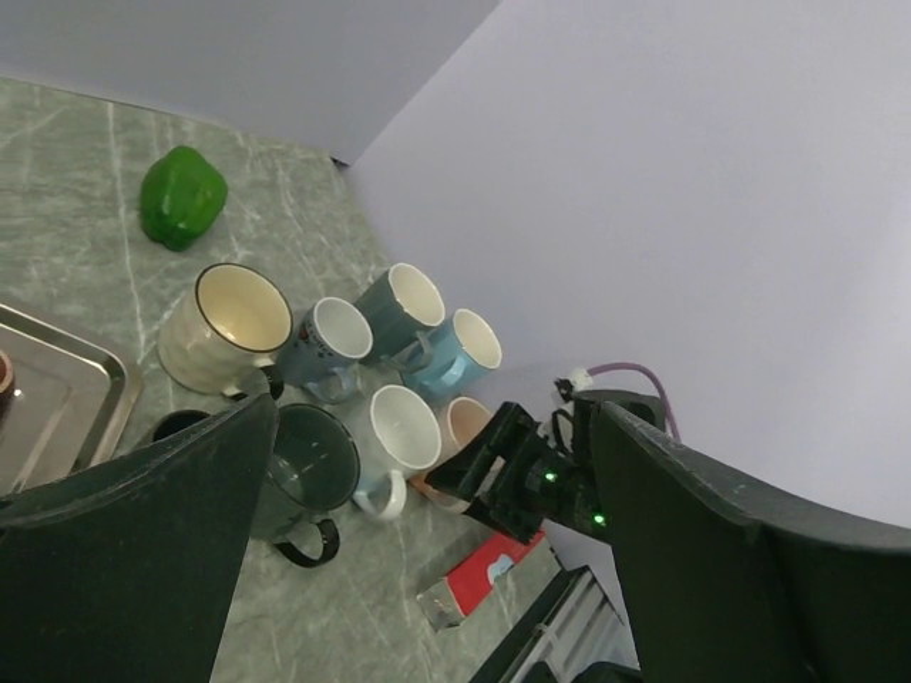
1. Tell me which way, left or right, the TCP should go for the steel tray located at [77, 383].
left
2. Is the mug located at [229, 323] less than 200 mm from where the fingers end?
no
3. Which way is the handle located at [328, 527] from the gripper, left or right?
left
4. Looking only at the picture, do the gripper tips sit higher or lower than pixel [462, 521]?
higher
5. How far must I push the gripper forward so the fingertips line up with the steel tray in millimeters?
161
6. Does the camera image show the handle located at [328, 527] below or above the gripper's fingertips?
below
